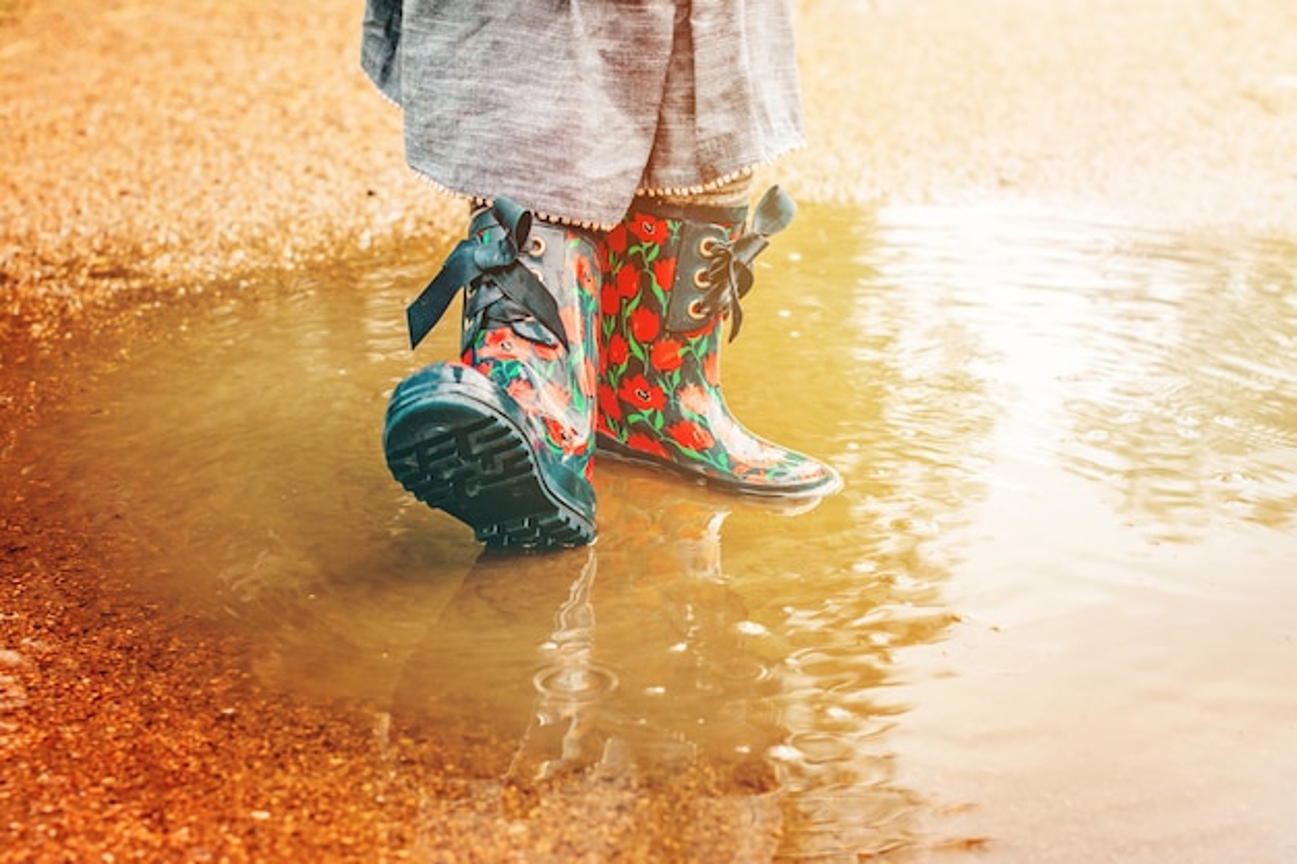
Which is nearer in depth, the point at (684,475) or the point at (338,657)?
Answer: Looking at the point at (684,475) and the point at (338,657), the camera sits closer to the point at (338,657).
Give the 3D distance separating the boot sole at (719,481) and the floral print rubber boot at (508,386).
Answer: In the real scene, the boot sole at (719,481) and the floral print rubber boot at (508,386) are separated by 0.23 m, point to point.
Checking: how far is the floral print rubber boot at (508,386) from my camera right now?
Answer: The floral print rubber boot at (508,386) lies at roughly 1.54 m from the camera.
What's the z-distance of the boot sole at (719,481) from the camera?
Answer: Looking through the camera, the boot sole at (719,481) is about 1.70 m away.
